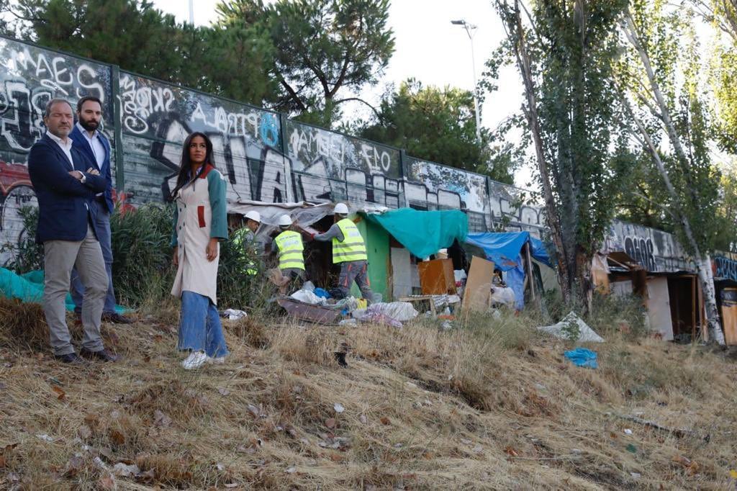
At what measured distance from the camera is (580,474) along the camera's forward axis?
6.14 metres

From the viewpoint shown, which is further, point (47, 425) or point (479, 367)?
point (479, 367)

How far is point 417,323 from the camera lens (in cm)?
991

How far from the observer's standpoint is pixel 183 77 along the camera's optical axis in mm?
21656

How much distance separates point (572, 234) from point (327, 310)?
8.26 meters

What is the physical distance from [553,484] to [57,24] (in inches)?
704

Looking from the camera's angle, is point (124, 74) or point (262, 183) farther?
point (262, 183)

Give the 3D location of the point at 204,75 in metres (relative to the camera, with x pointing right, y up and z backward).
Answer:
(-4.59, 4.77, -22.36)

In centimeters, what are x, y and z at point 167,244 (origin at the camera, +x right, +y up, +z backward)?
(-243, 1, -962)

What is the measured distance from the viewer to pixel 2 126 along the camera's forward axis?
11.8 meters

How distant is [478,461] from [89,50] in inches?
679

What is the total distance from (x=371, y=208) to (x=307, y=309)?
17.7 feet

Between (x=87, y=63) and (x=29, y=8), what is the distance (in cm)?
806

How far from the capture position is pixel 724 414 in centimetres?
930

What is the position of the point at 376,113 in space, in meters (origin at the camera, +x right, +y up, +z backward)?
(0.33, 5.28, -31.91)

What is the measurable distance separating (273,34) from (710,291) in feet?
55.8

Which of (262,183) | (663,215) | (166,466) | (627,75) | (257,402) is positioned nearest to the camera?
(166,466)

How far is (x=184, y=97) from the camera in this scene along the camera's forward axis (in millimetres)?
14906

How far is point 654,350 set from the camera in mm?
12984

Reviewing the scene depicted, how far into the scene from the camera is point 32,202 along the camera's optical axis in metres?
11.9

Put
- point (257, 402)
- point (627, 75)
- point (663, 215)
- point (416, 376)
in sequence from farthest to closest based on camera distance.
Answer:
point (663, 215) > point (627, 75) > point (416, 376) > point (257, 402)

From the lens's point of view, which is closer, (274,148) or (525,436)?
(525,436)

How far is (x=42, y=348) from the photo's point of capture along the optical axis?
6.35 meters
